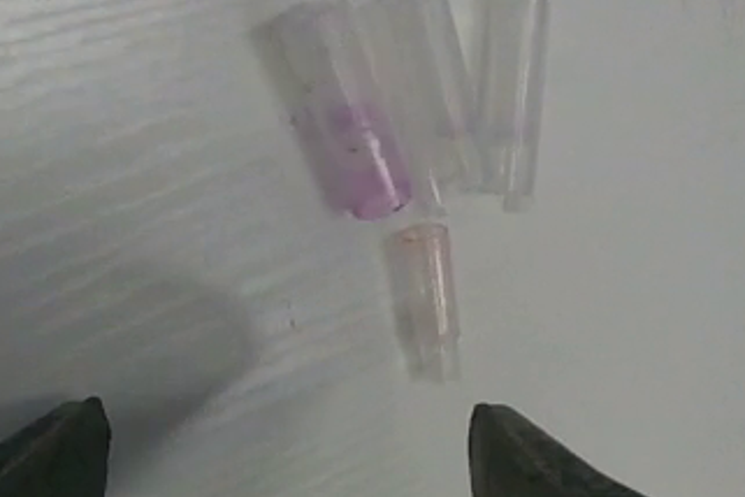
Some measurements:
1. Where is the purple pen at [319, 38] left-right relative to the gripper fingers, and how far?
right by 0.6 cm
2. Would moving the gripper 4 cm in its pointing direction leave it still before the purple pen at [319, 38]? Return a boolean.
true
